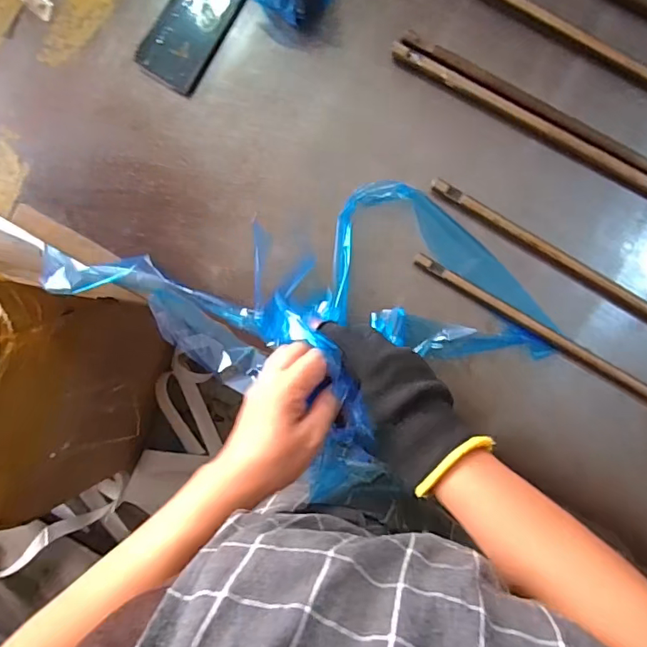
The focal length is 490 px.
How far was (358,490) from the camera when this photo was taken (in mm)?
442

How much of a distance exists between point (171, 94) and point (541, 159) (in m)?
0.360

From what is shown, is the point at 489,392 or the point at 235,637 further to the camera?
the point at 489,392

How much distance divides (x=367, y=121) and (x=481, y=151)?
0.112 meters

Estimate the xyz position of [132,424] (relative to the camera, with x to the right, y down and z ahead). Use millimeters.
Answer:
(-398, 212, 1031)

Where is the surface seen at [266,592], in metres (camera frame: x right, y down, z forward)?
(-0.025, 0.120, 0.215)

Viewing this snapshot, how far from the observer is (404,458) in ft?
1.139

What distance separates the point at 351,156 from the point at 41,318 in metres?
0.567

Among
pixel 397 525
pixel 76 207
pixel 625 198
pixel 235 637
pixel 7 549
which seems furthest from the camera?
pixel 7 549

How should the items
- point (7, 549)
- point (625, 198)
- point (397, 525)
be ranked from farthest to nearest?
point (7, 549) > point (625, 198) > point (397, 525)

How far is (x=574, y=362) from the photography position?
440mm

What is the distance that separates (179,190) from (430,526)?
38.4 centimetres

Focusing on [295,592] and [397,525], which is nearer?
[295,592]

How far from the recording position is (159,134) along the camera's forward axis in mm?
486

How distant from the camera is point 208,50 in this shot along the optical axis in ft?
1.577

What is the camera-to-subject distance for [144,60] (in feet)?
1.581

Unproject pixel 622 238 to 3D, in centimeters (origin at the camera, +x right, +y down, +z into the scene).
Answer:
(28.0, -7.9, 44.6)

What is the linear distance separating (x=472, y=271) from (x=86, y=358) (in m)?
0.694

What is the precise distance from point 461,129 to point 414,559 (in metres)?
0.374

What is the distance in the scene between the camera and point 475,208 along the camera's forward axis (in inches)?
17.56

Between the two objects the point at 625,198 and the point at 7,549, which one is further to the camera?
the point at 7,549

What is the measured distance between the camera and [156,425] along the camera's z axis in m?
1.206

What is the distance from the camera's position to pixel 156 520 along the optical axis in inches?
14.18
